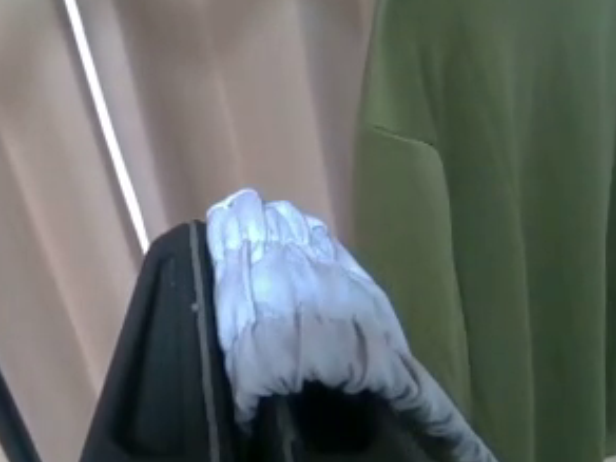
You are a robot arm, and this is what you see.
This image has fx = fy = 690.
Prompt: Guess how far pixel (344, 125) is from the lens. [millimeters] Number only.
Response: 718

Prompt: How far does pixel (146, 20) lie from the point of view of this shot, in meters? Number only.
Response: 0.626

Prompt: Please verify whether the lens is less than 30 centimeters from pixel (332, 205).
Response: No

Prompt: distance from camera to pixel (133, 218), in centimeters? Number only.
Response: 71.5

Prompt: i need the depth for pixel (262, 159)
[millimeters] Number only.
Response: 726

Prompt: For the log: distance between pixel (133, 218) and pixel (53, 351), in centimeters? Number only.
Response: 20.7

